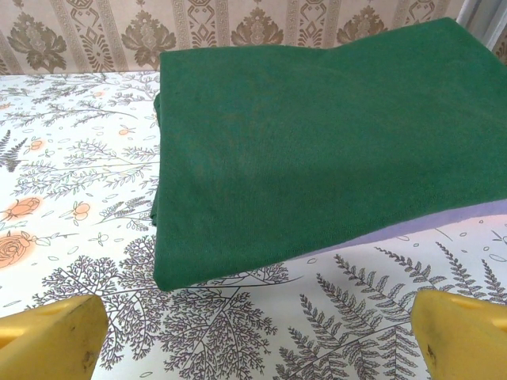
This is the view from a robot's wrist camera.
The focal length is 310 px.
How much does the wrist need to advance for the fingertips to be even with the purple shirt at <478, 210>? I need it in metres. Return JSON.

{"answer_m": 0.091}

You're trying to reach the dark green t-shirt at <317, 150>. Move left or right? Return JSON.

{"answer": "right"}

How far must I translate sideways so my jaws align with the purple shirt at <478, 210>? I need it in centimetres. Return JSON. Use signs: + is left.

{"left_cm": -13.4}

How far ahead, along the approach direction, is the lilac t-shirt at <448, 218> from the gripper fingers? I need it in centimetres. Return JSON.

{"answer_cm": 9.0}

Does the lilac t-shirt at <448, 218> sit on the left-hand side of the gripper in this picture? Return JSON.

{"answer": false}

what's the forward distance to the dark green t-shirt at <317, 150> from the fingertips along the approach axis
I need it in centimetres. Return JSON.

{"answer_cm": 12.6}

